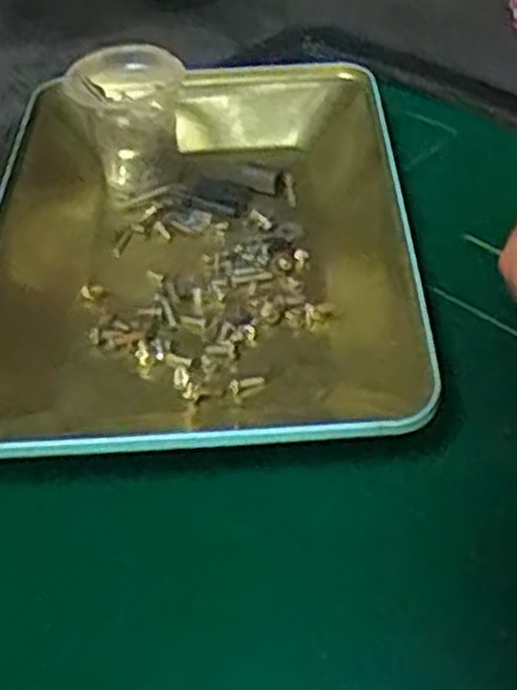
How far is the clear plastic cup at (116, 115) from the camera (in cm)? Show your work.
Endpoints: (123, 44), (123, 207)
Physical span ≈ 9.5 cm
Span in pixels = 207 − 44 = 163 px
Focal length ≈ 910 px
Depth = focal length × physical span / span in pixels = 910 × 9.5 / 163 = 53.0 cm
